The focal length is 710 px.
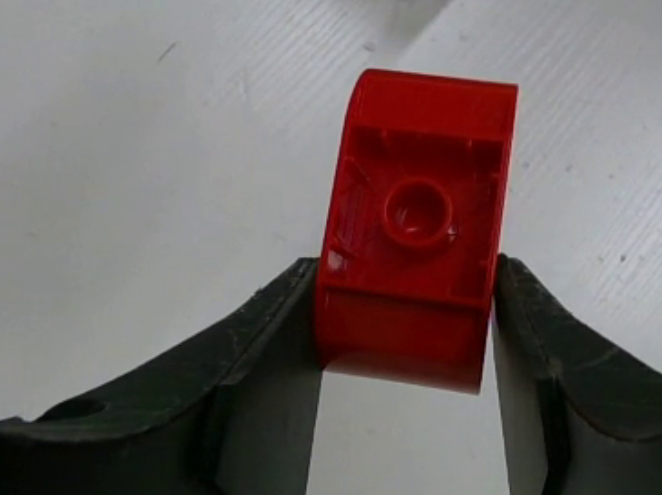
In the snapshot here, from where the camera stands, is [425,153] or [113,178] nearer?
[425,153]

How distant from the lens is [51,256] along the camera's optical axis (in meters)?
0.299

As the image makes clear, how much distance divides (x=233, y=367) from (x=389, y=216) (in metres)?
0.049

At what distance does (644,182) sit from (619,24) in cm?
7.3

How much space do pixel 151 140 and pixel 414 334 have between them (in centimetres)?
19.9

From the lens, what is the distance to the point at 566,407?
0.233ft

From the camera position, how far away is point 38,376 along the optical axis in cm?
30.2

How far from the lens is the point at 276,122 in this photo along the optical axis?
298 millimetres

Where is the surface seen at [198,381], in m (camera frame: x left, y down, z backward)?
(0.015, 0.016, -0.088)

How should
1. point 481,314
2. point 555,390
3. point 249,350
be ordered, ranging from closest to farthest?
point 555,390, point 249,350, point 481,314

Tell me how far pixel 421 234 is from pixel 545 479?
68mm

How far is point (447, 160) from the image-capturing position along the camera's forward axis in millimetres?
133

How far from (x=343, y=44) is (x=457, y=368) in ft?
0.661

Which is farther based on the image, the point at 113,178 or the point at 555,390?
the point at 113,178

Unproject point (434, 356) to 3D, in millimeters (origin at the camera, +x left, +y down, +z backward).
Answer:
(-19, 19, -127)

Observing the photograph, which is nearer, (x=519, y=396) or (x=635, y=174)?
(x=519, y=396)

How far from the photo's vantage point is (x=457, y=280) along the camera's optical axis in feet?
0.422

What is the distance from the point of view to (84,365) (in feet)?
0.993

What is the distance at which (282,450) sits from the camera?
0.108 meters

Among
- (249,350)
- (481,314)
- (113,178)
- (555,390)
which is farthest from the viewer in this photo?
(113,178)

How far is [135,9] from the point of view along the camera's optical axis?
0.292 metres

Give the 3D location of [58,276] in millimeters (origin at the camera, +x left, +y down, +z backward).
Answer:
(106, 11, -299)

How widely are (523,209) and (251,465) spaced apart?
0.784 feet
